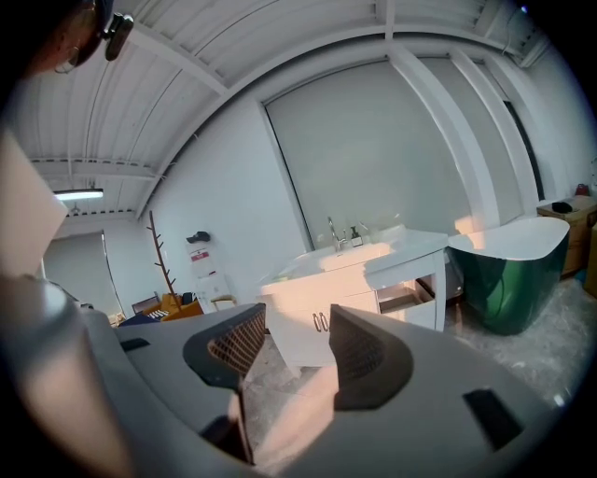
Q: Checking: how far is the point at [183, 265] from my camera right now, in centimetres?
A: 183.2
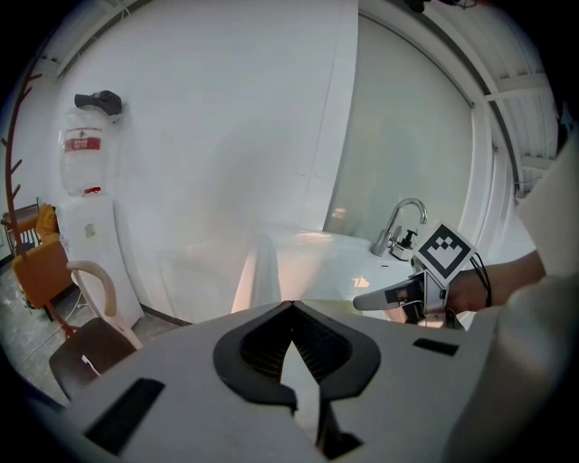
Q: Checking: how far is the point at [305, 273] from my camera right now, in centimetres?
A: 34.0
